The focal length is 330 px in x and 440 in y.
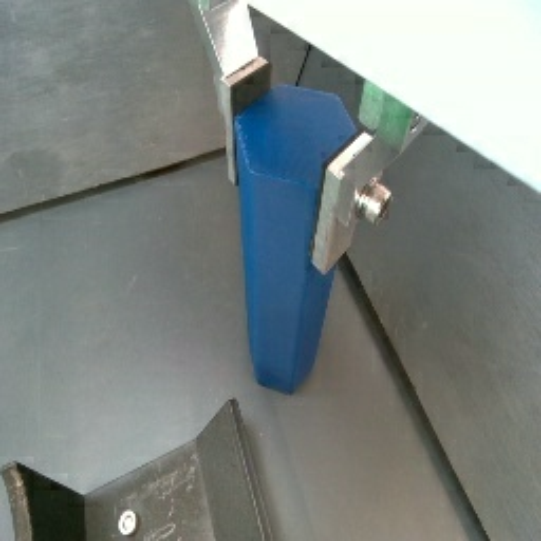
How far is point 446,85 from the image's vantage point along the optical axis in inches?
2.59

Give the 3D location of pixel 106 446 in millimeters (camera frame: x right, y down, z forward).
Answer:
(-105, 87, 219)

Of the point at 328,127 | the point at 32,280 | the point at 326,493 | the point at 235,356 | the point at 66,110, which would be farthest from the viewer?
the point at 66,110

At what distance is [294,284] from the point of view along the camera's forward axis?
150 millimetres

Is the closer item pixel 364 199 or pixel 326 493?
pixel 364 199

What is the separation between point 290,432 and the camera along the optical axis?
22.4cm

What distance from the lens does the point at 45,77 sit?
0.957 ft

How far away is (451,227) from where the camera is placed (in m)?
0.227

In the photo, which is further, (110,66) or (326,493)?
(110,66)

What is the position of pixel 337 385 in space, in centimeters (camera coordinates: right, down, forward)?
(5.3, 6.1, 23.9)

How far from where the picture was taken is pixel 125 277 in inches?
10.98

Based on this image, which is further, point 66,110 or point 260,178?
point 66,110

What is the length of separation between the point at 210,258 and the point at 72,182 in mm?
147

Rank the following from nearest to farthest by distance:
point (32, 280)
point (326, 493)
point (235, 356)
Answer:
1. point (326, 493)
2. point (235, 356)
3. point (32, 280)

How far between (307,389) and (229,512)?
0.082 m

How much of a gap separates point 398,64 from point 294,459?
19.3 centimetres

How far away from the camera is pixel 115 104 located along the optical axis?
1.015 feet

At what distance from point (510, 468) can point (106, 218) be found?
1.099ft

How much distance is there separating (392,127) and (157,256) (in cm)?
23.4

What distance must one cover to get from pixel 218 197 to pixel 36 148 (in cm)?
16.8

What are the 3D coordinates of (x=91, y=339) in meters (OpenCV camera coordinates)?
(-0.133, 0.038, 0.254)

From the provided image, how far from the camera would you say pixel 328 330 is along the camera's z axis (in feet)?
0.849

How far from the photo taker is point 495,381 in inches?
7.76
